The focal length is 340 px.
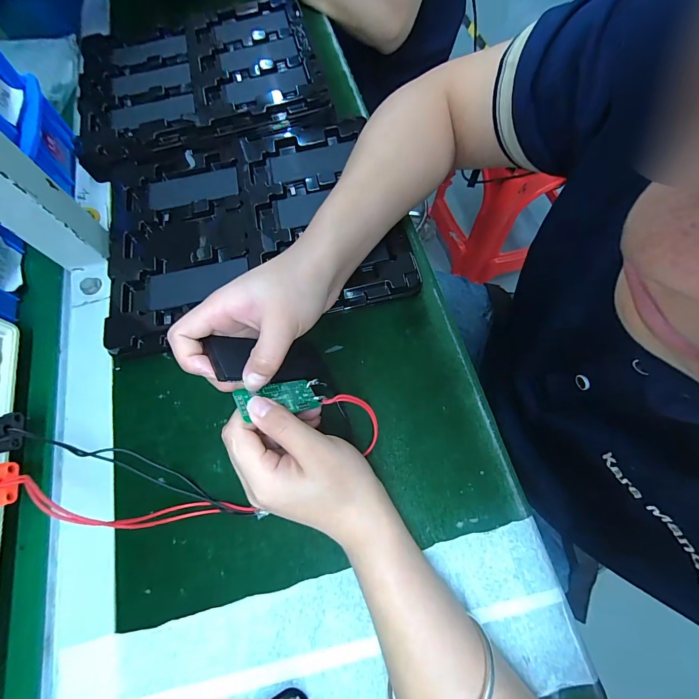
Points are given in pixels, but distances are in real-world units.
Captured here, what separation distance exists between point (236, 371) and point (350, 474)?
3.71 inches

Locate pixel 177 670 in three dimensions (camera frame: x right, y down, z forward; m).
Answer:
(-0.113, 0.211, 0.227)

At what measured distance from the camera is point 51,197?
28.2 centimetres

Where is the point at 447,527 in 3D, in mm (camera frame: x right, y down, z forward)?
(70, 127, 245)

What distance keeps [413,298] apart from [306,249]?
0.400ft

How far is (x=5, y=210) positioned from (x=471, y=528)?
42.2cm

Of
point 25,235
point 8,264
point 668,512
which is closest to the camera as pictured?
point 668,512

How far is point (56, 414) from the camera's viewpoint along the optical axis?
0.976 ft

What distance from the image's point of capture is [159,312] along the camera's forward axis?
30.7 cm

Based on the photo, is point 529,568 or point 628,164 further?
point 529,568

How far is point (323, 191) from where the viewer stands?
0.34 meters

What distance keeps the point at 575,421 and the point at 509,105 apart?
23.5 cm

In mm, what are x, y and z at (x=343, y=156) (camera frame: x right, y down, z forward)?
(-7, -200, 356)

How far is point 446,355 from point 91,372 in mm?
315

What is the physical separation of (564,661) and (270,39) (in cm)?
64.8

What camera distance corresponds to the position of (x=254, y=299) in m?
0.21

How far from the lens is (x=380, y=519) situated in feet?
0.66

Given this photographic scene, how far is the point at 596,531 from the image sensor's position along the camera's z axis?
25.4cm

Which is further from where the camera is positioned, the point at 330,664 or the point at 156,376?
the point at 156,376

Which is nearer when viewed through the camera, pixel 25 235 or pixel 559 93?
pixel 559 93

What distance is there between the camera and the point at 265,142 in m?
0.36

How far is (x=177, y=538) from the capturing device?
255 millimetres

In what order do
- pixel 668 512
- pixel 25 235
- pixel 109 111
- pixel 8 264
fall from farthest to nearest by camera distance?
pixel 109 111
pixel 8 264
pixel 25 235
pixel 668 512
